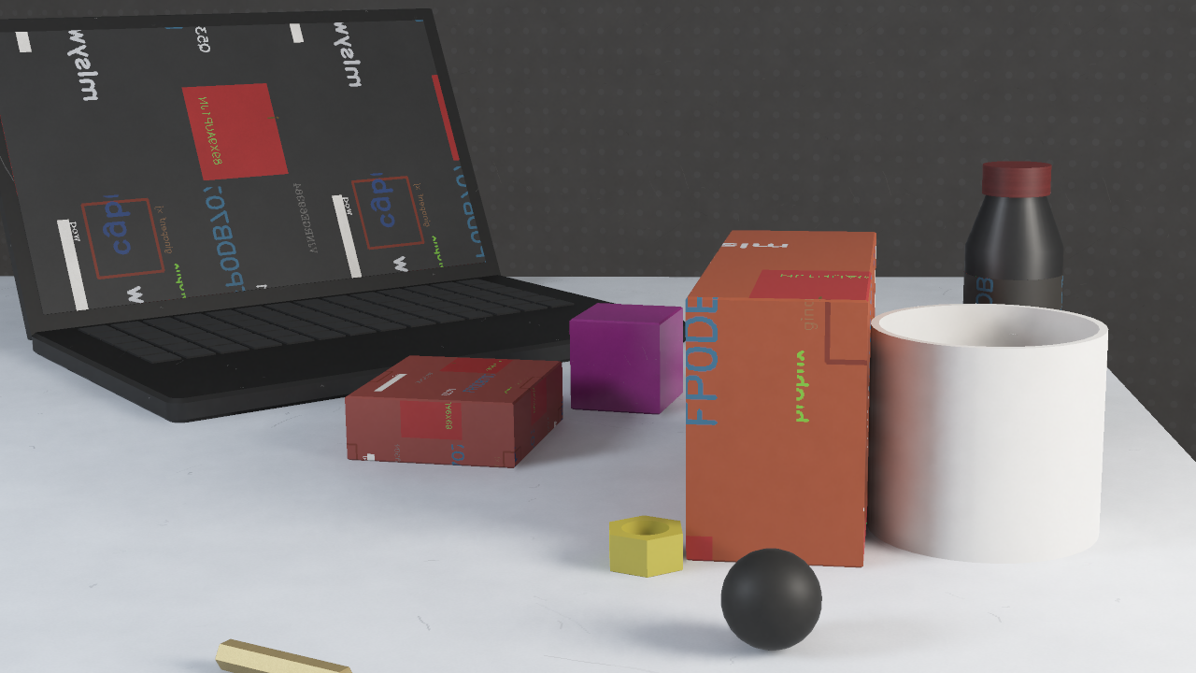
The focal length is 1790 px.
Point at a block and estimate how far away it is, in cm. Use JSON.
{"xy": [626, 358], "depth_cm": 85.1}
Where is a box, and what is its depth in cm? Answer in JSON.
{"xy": [780, 397], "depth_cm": 62.4}
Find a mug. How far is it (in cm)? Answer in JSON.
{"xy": [986, 431], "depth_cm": 62.6}
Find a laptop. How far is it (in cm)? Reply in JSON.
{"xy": [250, 207], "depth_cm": 109.8}
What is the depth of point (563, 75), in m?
3.230
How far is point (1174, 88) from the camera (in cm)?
287.5
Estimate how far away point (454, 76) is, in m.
3.304
